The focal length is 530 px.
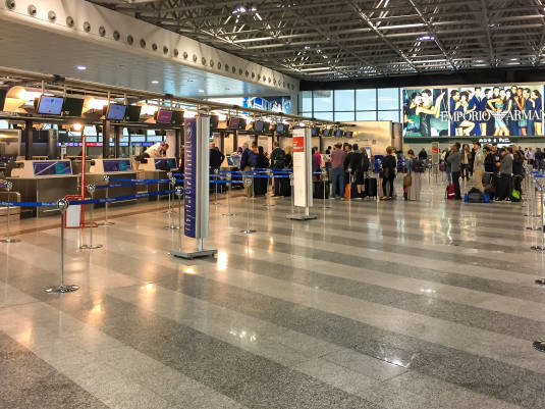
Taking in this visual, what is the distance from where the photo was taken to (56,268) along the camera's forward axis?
23.7 feet

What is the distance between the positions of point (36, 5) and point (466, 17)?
16917 millimetres

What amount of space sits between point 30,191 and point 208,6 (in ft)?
29.9

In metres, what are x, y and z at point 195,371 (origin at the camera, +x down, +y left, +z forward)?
(1.20, 0.56, 3.79)

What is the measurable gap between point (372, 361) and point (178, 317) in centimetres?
200

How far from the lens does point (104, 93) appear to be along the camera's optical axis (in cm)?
1596

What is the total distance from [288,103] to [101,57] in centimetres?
2284

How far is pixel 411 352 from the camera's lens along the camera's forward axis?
163 inches

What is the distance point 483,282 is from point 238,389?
13.3 feet

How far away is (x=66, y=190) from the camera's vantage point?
46.2 feet

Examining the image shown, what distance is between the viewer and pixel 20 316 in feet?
16.7

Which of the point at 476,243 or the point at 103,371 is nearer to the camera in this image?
the point at 103,371

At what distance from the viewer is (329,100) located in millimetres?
41322

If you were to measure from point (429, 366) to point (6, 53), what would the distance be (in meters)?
20.5

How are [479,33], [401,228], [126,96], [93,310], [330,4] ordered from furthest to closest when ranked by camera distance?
1. [479,33]
2. [330,4]
3. [126,96]
4. [401,228]
5. [93,310]

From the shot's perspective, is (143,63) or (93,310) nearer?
(93,310)

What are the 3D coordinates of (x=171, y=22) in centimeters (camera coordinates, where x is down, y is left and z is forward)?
(-697, 387, 2030)

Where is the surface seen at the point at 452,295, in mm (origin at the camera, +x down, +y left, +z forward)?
(1005, -1999, 5819)

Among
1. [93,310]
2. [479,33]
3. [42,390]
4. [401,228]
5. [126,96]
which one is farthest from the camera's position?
[479,33]

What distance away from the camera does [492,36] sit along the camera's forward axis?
2630 cm

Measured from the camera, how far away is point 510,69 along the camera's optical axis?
36.3m

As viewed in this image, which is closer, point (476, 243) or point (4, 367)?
point (4, 367)

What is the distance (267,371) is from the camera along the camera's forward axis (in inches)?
149
